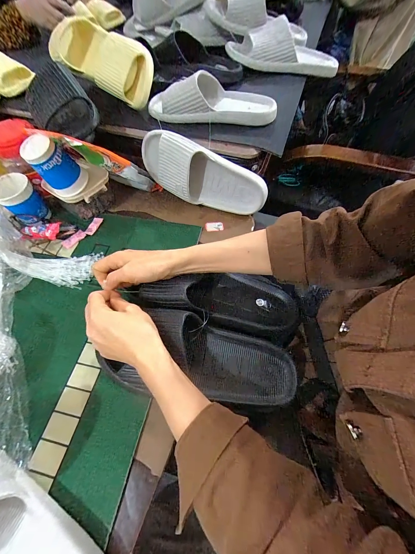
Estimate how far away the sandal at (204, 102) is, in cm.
44.4
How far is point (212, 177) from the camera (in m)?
0.412
